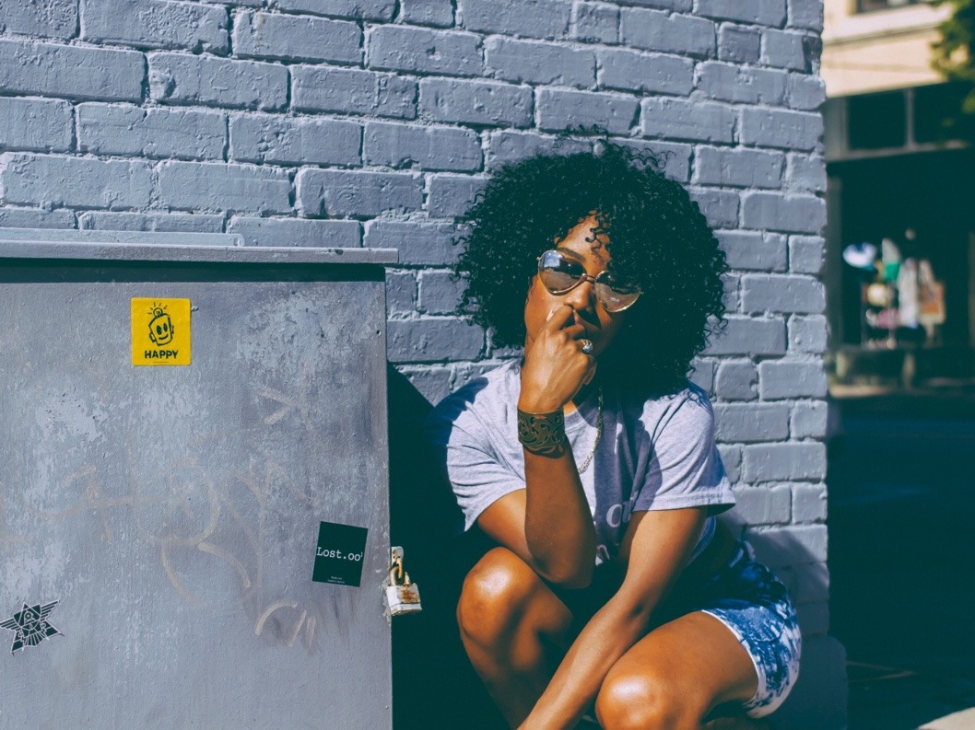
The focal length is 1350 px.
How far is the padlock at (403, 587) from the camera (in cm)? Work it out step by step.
Edges: (392, 546), (405, 615)
Actual size ≈ 13.7 cm
Size in pixels = √((405 - 392)² + (615 - 546)²) = 70 px
Depth = focal length · actual size / size in pixels = 1350 · 13.7 / 70 = 264.2 cm
